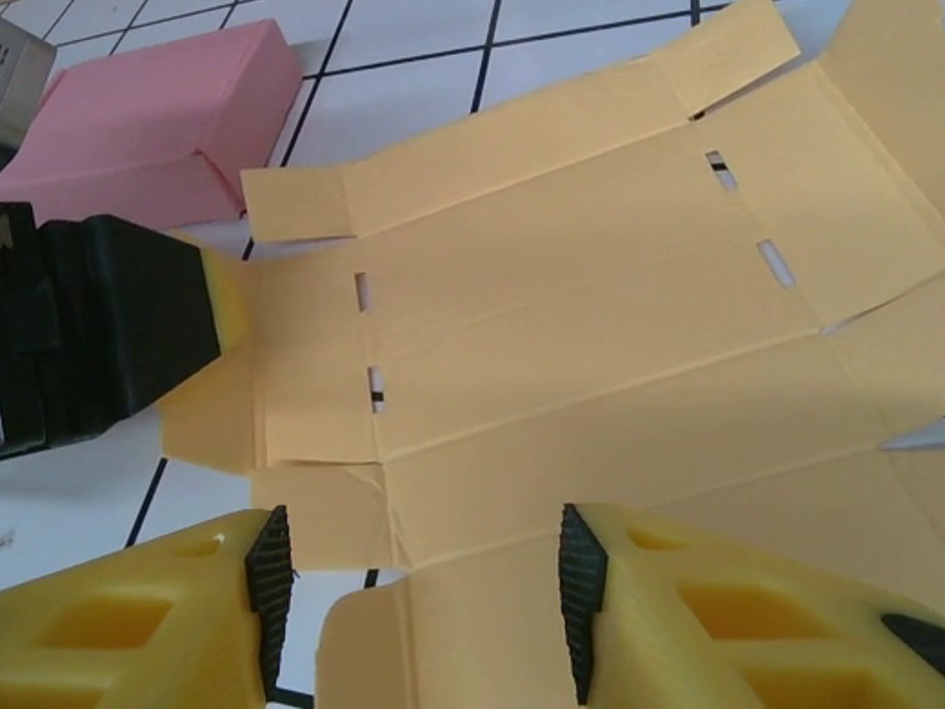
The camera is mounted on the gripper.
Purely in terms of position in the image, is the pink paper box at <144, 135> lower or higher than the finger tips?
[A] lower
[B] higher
B

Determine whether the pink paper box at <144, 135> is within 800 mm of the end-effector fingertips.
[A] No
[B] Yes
B

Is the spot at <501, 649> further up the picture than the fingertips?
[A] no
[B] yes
A

